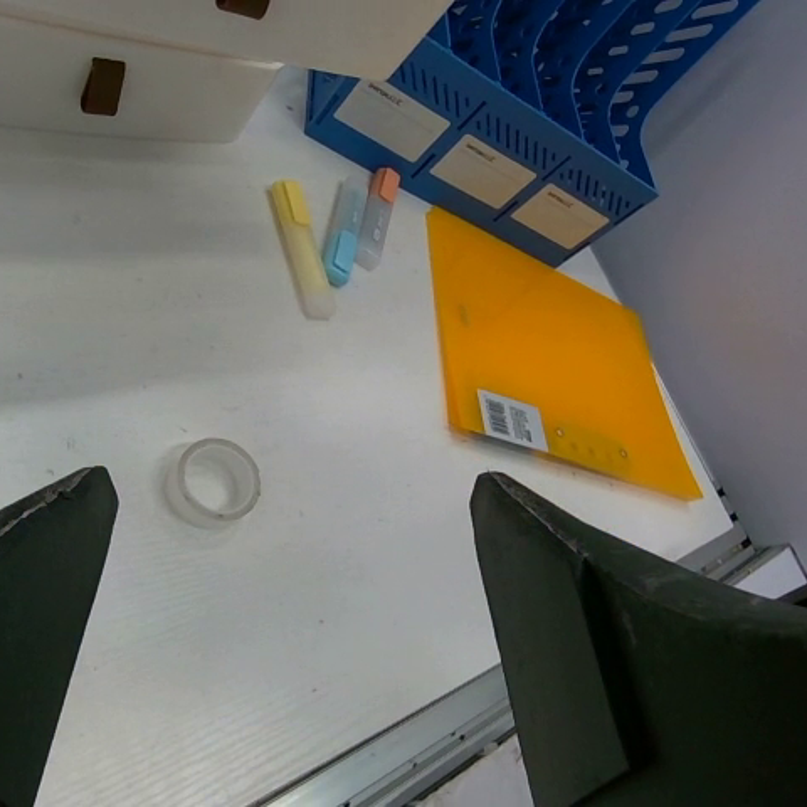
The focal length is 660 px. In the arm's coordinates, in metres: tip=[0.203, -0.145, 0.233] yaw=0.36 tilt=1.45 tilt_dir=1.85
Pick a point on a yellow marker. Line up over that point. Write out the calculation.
Yellow marker: at (286, 194)
Spot straight below the gripper: (51, 646)
Offset right in the image ~ 0.101 m
Offset up in the image ~ 0.339 m
Image right, in the arm's axes = (cos(yaw), sin(yaw)) = (cos(0.36), sin(0.36)) = (0.936, 0.352)
Image up, in the arm's axes = (-sin(yaw), cos(yaw)) = (-0.352, 0.936)
Move = offset right * image right + offset up * image up = 0.101 * (0.936, 0.352) + 0.339 * (-0.352, 0.936) = (-0.025, 0.353) m
New position = tip + move = (0.203, -0.145) + (-0.025, 0.353) = (0.178, 0.208) m
Distance to move = sqrt((-0.025)**2 + 0.353**2) = 0.354 m
Lined up before moving (within 0.02 m)? 0.354 >= 0.02, so no
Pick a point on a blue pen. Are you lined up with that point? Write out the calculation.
Blue pen: at (343, 236)
Spot straight below the gripper: (51, 646)
Offset right in the image ~ 0.153 m
Offset up in the image ~ 0.321 m
Image right, in the arm's axes = (cos(yaw), sin(yaw)) = (cos(0.36), sin(0.36)) = (0.936, 0.352)
Image up, in the arm's axes = (-sin(yaw), cos(yaw)) = (-0.352, 0.936)
Move = offset right * image right + offset up * image up = 0.153 * (0.936, 0.352) + 0.321 * (-0.352, 0.936) = (0.030, 0.354) m
New position = tip + move = (0.203, -0.145) + (0.030, 0.354) = (0.233, 0.209) m
Distance to move = sqrt(0.030**2 + 0.354**2) = 0.355 m
Lined up (within 0.02 m)? 0.355 >= 0.02, so no
